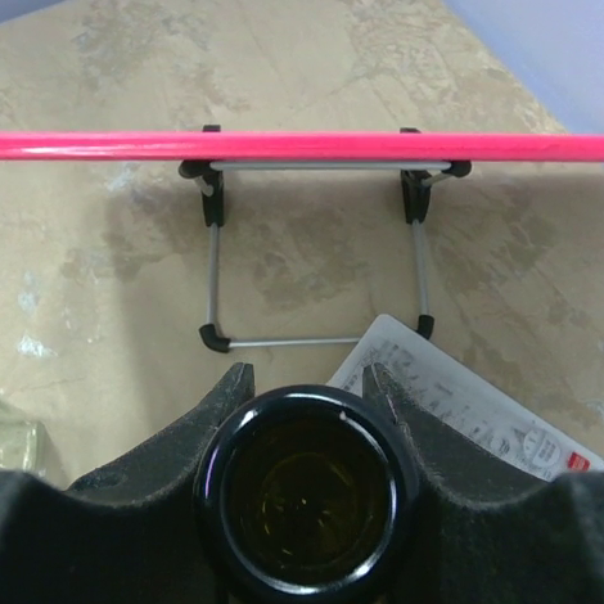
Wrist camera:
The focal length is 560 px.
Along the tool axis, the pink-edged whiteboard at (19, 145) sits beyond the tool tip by 3 centimetres.
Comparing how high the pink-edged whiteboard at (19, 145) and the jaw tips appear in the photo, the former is higher.
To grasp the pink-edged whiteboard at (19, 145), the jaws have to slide left.
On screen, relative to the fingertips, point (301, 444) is lower.
